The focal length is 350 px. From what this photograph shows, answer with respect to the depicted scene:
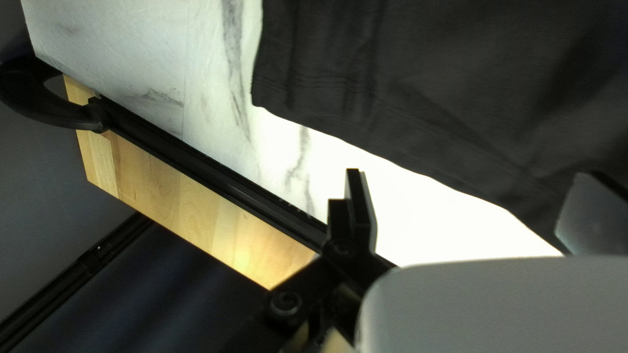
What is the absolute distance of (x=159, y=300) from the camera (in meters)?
0.593

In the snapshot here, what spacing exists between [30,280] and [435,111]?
582 millimetres

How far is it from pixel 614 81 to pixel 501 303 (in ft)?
0.480

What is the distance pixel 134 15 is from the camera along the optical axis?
0.246m

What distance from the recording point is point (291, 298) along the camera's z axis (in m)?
0.091

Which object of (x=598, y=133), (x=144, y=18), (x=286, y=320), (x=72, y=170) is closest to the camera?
(x=286, y=320)

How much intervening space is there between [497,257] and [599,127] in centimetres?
10.5

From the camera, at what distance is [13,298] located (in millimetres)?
486

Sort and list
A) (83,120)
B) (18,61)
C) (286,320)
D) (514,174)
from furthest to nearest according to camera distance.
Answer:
(18,61)
(83,120)
(514,174)
(286,320)

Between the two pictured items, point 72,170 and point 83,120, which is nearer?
point 83,120

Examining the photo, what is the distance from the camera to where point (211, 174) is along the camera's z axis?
29.9cm

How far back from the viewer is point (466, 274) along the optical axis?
0.074 meters

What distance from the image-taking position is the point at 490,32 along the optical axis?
16.4cm

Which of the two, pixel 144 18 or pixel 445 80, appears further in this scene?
pixel 144 18

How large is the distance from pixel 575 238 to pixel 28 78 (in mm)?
420

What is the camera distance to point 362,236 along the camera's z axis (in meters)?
0.107

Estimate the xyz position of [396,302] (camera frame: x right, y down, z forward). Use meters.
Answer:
(0.016, 0.023, 0.070)

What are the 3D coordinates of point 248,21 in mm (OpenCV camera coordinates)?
(-41, -99, 214)

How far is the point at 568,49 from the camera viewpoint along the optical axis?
155 mm

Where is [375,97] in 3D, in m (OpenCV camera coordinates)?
(0.035, -0.051, 0.206)

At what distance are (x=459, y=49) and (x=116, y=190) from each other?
402mm

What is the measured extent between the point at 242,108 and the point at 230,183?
0.071 meters
